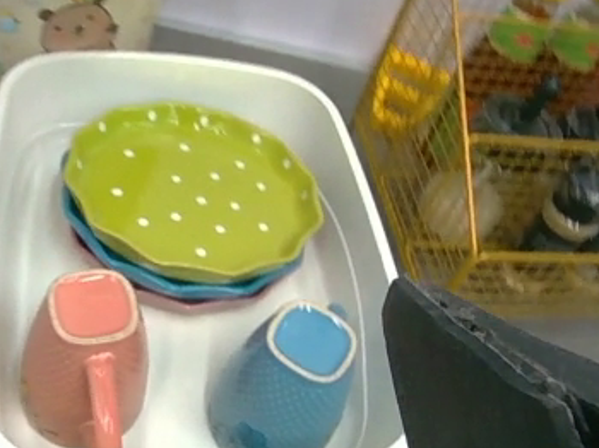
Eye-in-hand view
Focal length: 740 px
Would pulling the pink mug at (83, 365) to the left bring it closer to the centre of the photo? no
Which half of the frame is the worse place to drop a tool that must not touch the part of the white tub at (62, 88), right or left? left
